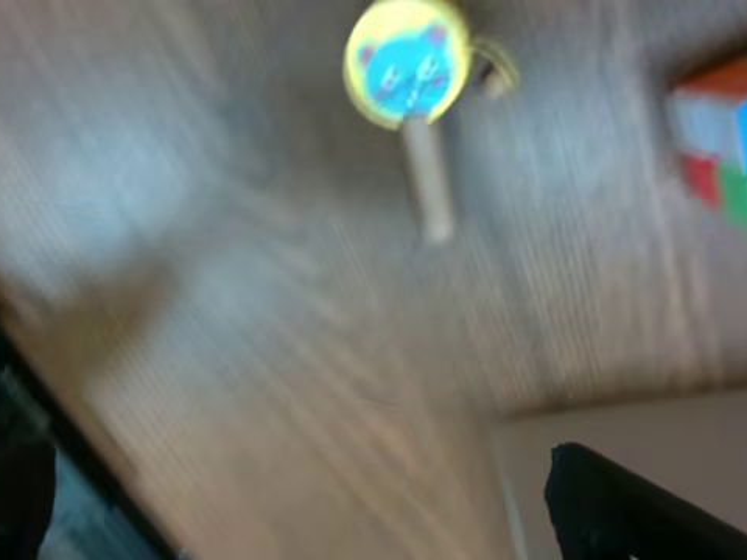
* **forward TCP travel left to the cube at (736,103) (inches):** 4
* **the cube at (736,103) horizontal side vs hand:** right
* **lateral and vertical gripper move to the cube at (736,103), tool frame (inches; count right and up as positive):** 6, 2
